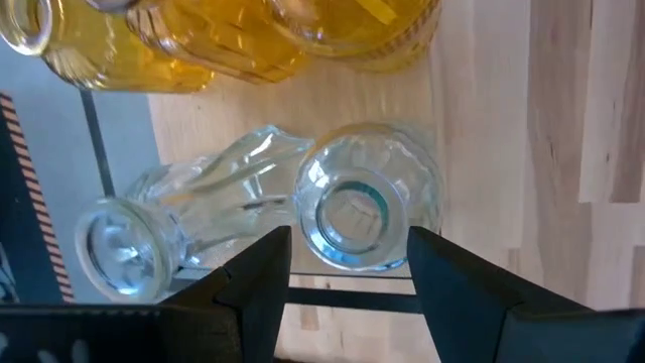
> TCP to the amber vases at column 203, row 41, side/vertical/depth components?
6.0 centimeters left / 6.5 centimeters up / 4.7 centimeters forward
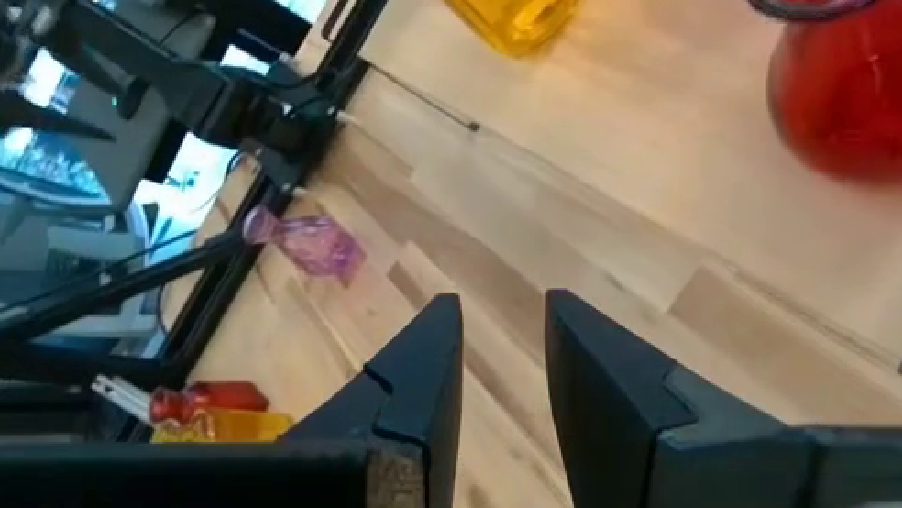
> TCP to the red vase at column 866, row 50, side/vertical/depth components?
10.0 centimeters right / 4.2 centimeters up / 6.6 centimeters forward
